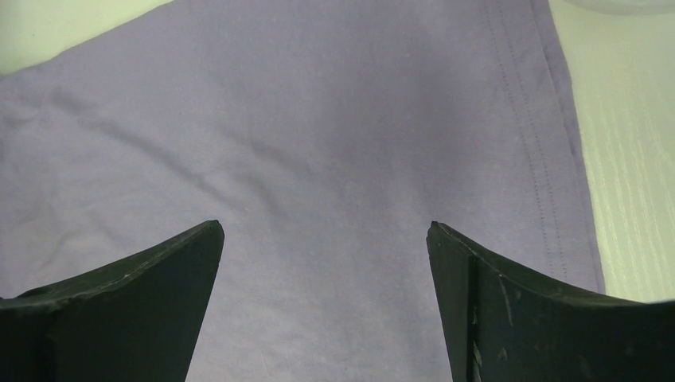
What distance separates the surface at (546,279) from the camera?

8.4 centimeters

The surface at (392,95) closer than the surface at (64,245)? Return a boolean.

True

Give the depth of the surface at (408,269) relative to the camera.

21.7 centimeters

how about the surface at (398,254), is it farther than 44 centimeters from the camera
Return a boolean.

False

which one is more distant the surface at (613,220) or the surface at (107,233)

The surface at (107,233)

